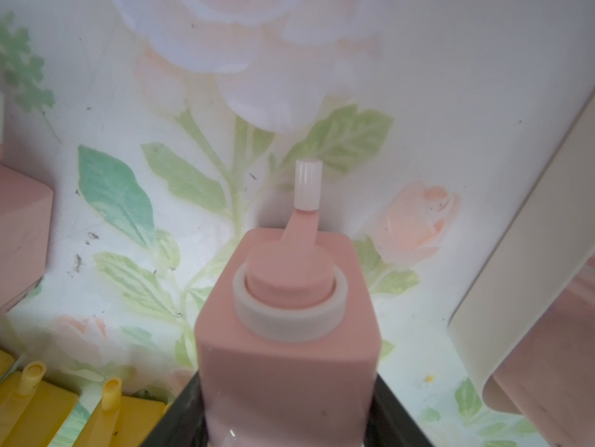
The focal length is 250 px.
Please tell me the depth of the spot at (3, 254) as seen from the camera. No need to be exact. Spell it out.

Ten centimetres.

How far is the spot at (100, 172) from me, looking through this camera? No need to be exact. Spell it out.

Twelve centimetres.

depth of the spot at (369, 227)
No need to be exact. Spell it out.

Fourteen centimetres.

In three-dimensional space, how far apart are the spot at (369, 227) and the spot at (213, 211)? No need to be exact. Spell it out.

Nine centimetres.

